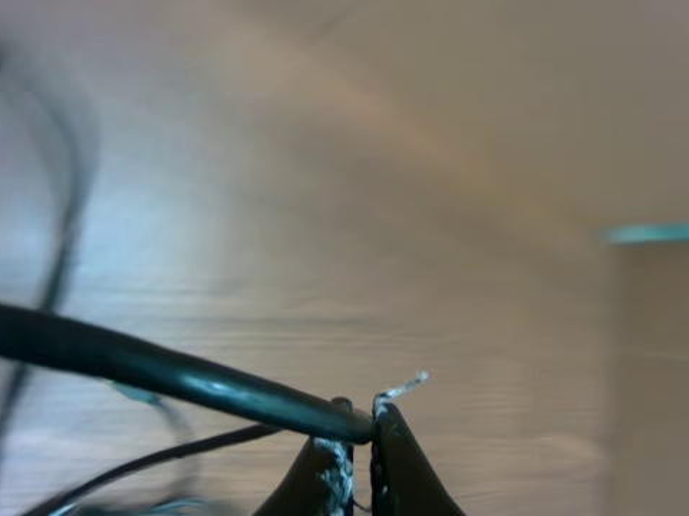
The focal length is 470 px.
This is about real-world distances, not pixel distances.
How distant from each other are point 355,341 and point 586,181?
449 millimetres

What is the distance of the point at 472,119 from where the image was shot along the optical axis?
563 millimetres

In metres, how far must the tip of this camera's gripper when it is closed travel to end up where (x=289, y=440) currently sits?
0.367

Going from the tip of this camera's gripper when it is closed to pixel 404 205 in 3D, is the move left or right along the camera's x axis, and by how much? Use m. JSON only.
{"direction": "right", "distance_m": 0.067}

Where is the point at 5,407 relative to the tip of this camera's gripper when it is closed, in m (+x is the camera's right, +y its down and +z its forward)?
(-0.220, 0.062, 0.211)

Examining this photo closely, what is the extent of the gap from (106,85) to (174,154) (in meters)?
0.067

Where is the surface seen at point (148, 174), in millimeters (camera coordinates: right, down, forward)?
(-152, -66, 372)

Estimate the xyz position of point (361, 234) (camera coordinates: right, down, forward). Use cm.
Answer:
(1.9, -2.6, 50.7)

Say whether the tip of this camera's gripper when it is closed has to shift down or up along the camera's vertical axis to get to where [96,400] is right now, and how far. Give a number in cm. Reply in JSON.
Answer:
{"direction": "down", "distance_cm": 6.8}

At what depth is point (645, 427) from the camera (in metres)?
0.789

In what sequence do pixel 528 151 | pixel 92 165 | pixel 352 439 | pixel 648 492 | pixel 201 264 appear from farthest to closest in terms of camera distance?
1. pixel 648 492
2. pixel 528 151
3. pixel 201 264
4. pixel 92 165
5. pixel 352 439

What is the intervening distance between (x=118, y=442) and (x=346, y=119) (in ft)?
1.201

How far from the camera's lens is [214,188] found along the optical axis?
40.6cm

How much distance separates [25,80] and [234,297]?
214mm

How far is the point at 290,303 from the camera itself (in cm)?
44.6

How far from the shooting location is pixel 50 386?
0.322 metres

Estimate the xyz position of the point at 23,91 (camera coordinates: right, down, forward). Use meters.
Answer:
(-0.217, -0.113, 0.326)

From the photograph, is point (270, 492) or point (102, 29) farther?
point (270, 492)

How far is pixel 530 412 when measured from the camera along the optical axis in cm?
69.6

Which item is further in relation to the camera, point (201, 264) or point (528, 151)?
point (528, 151)

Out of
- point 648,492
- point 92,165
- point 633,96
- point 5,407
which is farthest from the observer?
point 648,492

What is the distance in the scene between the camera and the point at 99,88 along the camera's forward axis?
355mm

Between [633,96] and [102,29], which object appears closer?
[102,29]

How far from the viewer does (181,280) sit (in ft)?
1.257

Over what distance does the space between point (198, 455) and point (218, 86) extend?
312 millimetres

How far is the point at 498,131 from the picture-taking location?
58.0cm

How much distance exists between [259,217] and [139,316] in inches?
5.21
